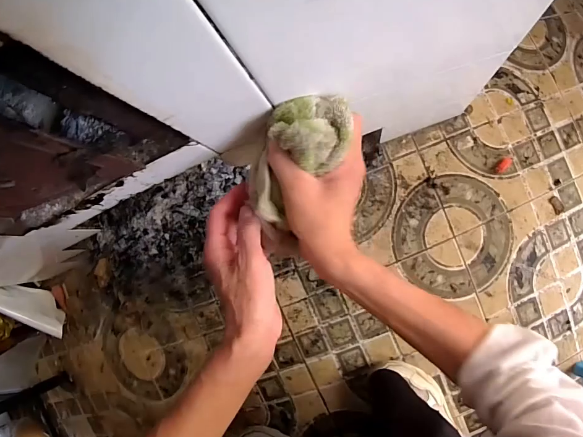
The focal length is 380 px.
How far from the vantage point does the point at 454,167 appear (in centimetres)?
56.5

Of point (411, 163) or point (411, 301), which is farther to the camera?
point (411, 163)

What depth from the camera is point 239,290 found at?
0.298m

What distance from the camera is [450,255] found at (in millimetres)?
563

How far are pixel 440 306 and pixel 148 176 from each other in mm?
288

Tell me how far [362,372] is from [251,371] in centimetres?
33.7

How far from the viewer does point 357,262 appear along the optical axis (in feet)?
0.995

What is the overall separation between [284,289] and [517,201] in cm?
40.9

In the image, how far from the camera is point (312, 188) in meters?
0.299

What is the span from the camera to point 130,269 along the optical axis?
0.661 meters

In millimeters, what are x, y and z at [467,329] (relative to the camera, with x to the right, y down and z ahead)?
(141, 94, 281)

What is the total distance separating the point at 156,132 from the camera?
301 mm

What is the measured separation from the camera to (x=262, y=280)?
0.302 m

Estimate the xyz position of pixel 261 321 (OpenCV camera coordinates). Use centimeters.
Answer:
(-2.6, 8.2, 30.0)

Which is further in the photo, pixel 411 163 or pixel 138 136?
pixel 411 163

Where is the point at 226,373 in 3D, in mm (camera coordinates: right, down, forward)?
(-55, 123, 284)

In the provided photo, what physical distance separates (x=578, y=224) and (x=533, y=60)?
31.0 cm

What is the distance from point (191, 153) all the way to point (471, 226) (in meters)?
0.442

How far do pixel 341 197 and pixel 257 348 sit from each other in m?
0.141

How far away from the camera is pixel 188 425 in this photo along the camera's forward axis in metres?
0.281
